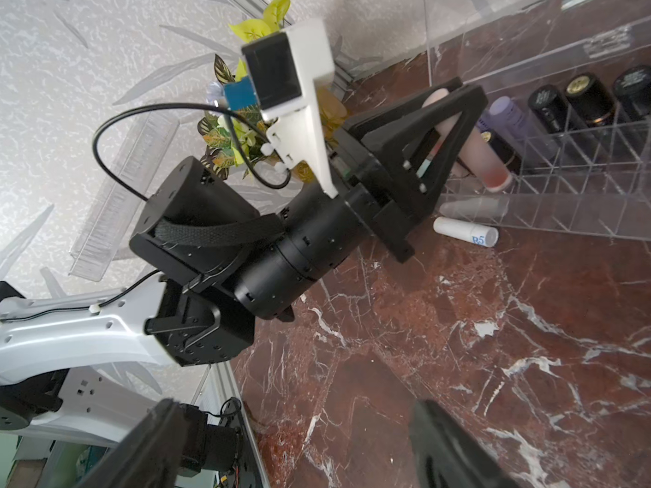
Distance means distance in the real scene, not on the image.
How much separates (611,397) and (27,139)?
910 millimetres

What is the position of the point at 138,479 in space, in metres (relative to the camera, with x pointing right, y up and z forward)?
(-0.042, -0.049, 0.067)

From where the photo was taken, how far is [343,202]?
0.205 m

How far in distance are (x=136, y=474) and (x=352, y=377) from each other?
0.376 m

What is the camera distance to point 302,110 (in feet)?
0.576

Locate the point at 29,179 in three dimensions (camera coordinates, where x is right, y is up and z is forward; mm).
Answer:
(-614, 124, 580)

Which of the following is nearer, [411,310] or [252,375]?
[411,310]

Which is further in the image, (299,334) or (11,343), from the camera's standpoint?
(299,334)

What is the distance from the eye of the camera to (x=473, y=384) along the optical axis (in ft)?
0.991

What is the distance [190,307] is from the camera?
242mm

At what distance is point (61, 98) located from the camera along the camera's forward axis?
1.894ft

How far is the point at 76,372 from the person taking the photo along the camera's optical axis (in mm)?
343

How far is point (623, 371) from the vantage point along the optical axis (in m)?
0.234

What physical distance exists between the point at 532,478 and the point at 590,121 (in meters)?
0.250

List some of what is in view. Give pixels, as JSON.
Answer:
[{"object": "thin black cable", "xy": [90, 309]}, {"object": "looping black lead", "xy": [149, 107]}]

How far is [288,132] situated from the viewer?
0.623ft

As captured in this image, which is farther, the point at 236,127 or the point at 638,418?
the point at 236,127

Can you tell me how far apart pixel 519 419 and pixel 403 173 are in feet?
0.694
